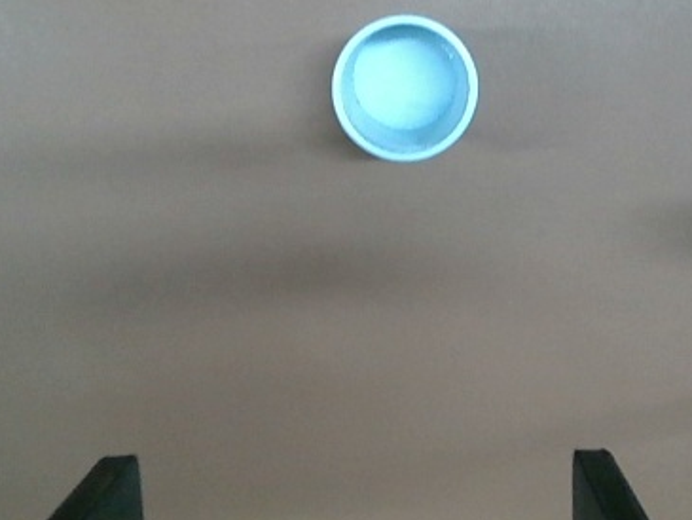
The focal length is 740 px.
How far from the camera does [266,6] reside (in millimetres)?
530

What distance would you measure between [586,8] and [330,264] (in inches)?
10.74

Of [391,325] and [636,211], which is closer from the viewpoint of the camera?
[636,211]

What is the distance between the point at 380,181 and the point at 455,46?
0.15 meters

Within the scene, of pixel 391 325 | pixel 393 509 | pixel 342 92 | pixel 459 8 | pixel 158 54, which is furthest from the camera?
pixel 393 509

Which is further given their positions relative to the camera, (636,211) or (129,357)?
(129,357)

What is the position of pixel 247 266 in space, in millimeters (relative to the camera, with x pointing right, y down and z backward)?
(-77, 4, -591)

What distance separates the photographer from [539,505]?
0.63m

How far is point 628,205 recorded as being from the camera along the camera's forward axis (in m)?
0.55

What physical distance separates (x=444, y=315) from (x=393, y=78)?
191mm

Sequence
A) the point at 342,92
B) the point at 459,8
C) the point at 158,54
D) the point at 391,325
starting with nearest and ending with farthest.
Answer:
the point at 342,92
the point at 459,8
the point at 158,54
the point at 391,325

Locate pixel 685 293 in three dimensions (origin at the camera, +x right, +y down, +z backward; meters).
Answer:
(0.268, 0.026, -0.561)

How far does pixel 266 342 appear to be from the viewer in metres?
0.61

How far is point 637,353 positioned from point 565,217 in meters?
0.13

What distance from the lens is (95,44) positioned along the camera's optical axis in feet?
1.81

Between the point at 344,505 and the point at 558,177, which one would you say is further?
the point at 344,505

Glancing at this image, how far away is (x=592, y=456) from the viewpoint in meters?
0.14

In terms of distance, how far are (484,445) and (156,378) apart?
0.909 ft

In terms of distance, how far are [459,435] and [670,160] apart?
27.9cm

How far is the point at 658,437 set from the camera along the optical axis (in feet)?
1.97

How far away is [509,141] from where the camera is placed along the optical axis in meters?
0.54

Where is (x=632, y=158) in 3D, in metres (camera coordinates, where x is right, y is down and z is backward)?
(0.216, -0.076, -0.534)

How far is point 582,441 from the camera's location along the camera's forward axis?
60.7 cm
